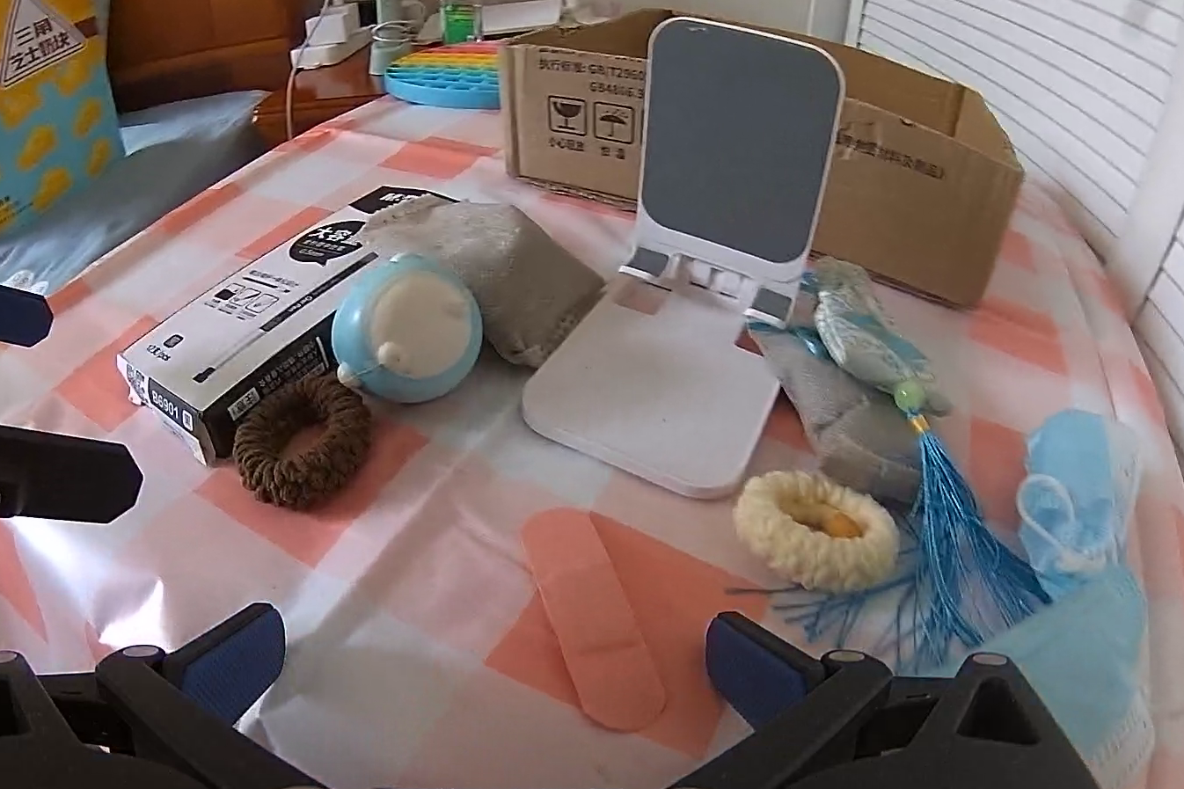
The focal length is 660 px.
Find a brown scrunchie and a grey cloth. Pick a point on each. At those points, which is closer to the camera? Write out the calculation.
Brown scrunchie: at (297, 480), depth ≈ 17.8 cm
Grey cloth: at (531, 289), depth ≈ 22.2 cm
Depths: 17.8 < 22.2
Answer: brown scrunchie
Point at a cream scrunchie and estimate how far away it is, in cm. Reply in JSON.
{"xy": [825, 536], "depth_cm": 15.1}
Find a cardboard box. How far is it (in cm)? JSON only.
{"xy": [927, 174], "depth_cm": 20.9}
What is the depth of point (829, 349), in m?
0.19
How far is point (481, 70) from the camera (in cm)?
46.1
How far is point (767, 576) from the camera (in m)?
0.16
